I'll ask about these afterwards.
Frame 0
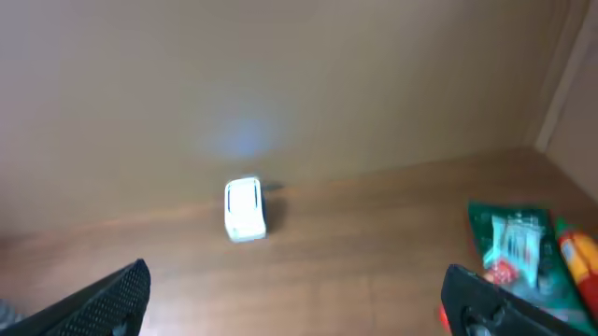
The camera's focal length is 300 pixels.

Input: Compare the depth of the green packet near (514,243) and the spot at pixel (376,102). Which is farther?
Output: the spot at pixel (376,102)
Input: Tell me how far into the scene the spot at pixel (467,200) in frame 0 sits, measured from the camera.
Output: 27 in
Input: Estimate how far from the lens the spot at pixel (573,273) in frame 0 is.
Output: 20 in
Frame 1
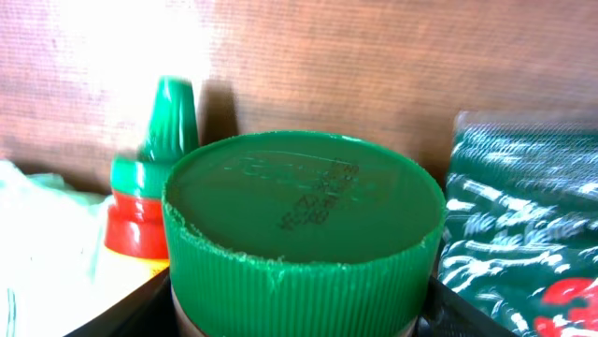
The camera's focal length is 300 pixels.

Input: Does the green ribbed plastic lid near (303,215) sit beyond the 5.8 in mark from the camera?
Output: no
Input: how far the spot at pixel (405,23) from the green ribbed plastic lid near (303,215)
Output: 4 in
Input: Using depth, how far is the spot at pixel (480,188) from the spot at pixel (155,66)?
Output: 6 in
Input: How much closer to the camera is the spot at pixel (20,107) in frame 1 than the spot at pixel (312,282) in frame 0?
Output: 18 in
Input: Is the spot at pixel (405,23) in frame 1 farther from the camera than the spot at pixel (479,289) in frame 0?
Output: yes
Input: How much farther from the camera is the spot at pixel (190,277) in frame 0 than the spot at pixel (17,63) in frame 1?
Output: 21 in
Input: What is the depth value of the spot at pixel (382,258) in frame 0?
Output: 24 in
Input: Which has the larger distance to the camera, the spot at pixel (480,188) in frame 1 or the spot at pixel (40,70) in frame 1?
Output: the spot at pixel (40,70) in frame 1
